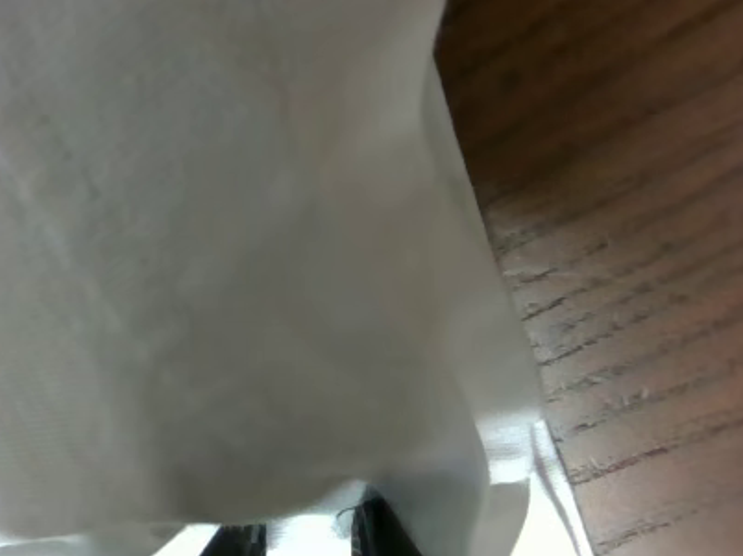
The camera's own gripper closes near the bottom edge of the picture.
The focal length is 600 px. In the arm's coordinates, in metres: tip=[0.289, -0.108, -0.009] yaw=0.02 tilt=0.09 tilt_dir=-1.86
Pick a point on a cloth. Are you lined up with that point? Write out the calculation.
Cloth: at (117, 318)
Spot straight below the gripper: (306, 524)
Gap right in the picture ≈ -0.025 m
Gap up in the picture ≈ 0.039 m
Picture right, in the arm's axes = (cos(yaw), sin(yaw)) = (cos(0.02), sin(0.02)) = (1.000, 0.020)
Picture up, in the arm's axes = (-sin(yaw), cos(yaw)) = (-0.020, 1.000)
Move = gap right * picture right + gap up * picture up = -0.025 * (1.000, 0.020) + 0.039 * (-0.020, 1.000) = (-0.026, 0.038) m
New position = tip + move = (0.289, -0.108) + (-0.026, 0.038) = (0.263, -0.070) m
Length of the move = sqrt((-0.026)^2 + 0.038^2) = 0.046 m
Lined up (within 0.02 m)? 0.046 >= 0.02, so no
